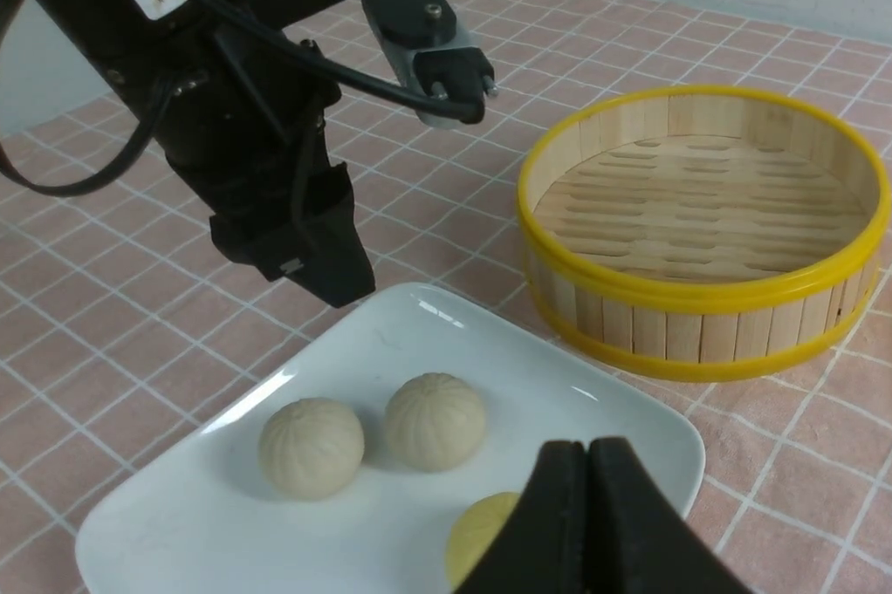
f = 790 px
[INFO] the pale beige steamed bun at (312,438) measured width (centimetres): 5.0
